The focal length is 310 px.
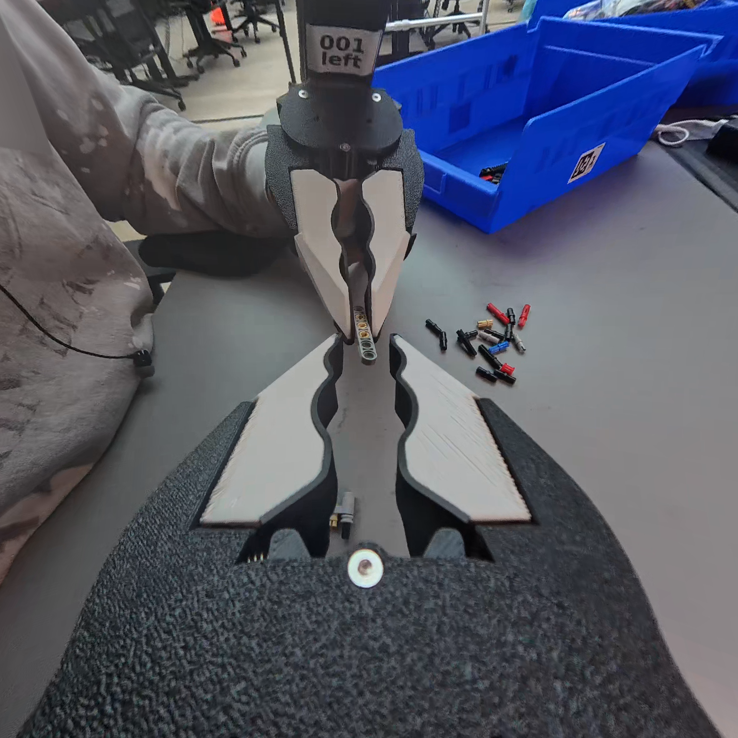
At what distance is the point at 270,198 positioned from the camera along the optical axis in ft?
0.913

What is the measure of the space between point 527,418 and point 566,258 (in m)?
0.182

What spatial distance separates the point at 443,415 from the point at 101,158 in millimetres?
374

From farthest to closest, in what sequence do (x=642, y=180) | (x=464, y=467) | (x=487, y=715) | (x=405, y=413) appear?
1. (x=642, y=180)
2. (x=405, y=413)
3. (x=464, y=467)
4. (x=487, y=715)

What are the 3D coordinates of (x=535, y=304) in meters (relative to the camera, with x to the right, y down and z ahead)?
(0.143, -0.056, 0.267)

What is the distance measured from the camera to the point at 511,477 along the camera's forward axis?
0.235 ft

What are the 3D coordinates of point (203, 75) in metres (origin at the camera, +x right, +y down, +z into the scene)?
(-1.748, -3.103, 3.270)

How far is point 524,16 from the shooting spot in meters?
1.650

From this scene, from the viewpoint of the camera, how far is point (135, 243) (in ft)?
1.205

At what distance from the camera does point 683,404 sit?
20.6cm

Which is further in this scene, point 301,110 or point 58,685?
point 301,110

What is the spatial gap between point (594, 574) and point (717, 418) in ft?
0.768

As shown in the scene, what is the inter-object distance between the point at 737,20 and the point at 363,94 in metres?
0.547

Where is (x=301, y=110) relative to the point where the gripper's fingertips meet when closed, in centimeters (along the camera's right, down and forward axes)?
(-3.9, -13.5, 2.6)

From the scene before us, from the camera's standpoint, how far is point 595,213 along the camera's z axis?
13.00 inches

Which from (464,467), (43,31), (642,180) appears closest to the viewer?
(464,467)

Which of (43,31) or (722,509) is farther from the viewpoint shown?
(43,31)

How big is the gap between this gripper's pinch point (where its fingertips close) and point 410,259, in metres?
0.191

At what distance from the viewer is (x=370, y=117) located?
0.184 m

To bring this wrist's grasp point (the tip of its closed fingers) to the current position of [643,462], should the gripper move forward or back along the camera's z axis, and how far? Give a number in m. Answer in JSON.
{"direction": "forward", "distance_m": 0.035}

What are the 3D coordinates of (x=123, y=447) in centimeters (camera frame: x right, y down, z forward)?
(-17.6, 5.6, 22.1)

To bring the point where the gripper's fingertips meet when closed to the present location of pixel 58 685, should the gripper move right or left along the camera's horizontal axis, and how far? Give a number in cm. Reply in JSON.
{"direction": "left", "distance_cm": 4.2}

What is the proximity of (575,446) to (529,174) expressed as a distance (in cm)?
24.1

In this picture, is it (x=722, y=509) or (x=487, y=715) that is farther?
(x=722, y=509)

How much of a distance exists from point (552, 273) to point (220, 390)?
0.308 metres

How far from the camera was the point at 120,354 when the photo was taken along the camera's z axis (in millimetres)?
234

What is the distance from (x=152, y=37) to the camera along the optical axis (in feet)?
8.345
